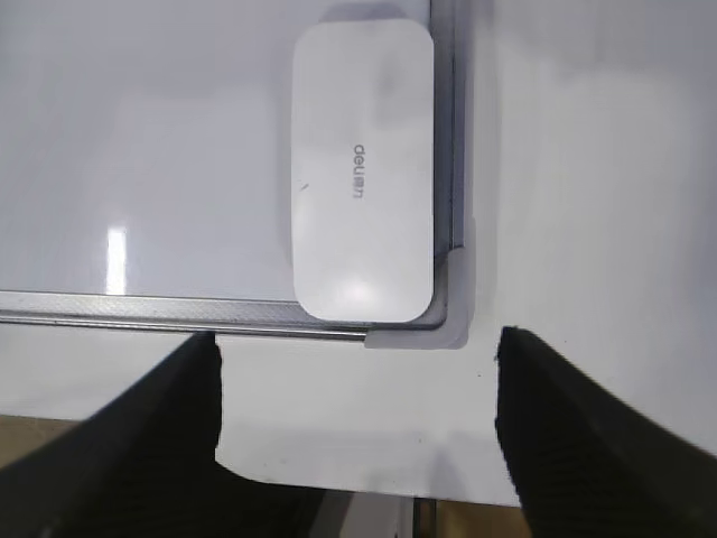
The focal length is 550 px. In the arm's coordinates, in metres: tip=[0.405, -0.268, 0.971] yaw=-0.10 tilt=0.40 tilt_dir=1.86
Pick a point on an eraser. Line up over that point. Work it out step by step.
Eraser: at (363, 168)
Where the gripper would land: (392, 291)
Gap right in the picture ≈ -0.013 m
Gap up in the picture ≈ 0.053 m
Picture right, in the arm's axes = (cos(yaw), sin(yaw)) = (cos(-0.10), sin(-0.10)) = (0.995, -0.100)
Picture up, in the arm's axes = (-sin(yaw), cos(yaw)) = (0.100, 0.995)
Move = gap right · picture right + gap up · picture up = -0.013 · (0.995, -0.100) + 0.053 · (0.100, 0.995) = (-0.008, 0.054) m
Goal = tip + move = (0.405, -0.268) + (-0.008, 0.054) = (0.397, -0.214) m
Distance to move = √((-0.008)² + 0.054²) = 0.055 m
Already lined up (within 0.02 m)? 0.055 ≥ 0.02, so no
